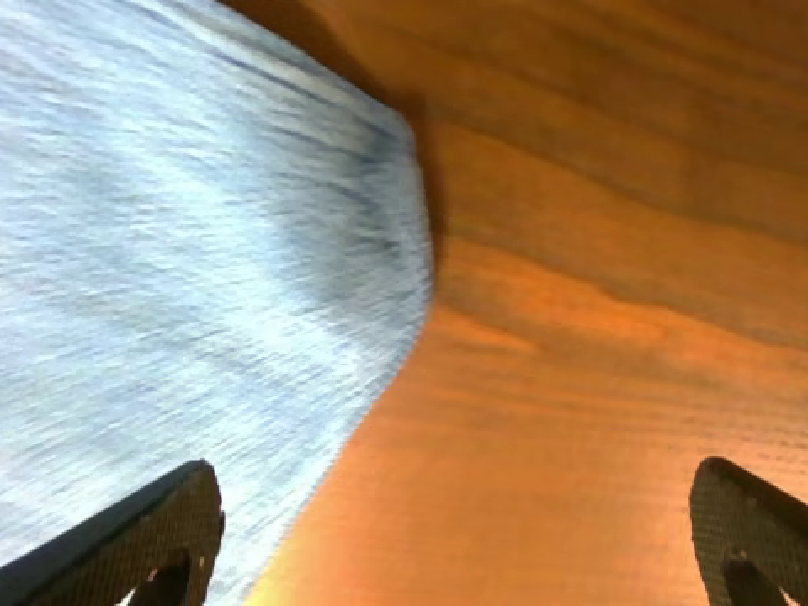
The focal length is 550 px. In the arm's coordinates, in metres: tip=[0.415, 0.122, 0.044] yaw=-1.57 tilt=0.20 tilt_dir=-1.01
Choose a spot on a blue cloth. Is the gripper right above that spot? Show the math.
Blue cloth: pixel (174, 246)
Going straight down, the gripper lands at: (413, 361)
Gap right in the picture: about -0.056 m
Gap up in the picture: about 0.034 m
Picture right, in the arm's axes = (cos(yaw), sin(yaw)) = (cos(-1.57), sin(-1.57)) = (0.001, -1.000)
Picture up, in the arm's axes = (-sin(yaw), cos(yaw)) = (1.000, 0.001)
Move = gap right * picture right + gap up * picture up = -0.056 * (0.001, -1.000) + 0.034 * (1.000, 0.001) = (0.034, 0.056) m
Goal = tip + move = (0.415, 0.122) + (0.034, 0.056) = (0.449, 0.178) m
Length of the move = sqrt(0.034^2 + 0.056^2) = 0.066 m
Lined up (within 0.02 m)? 0.066 >= 0.02, so no
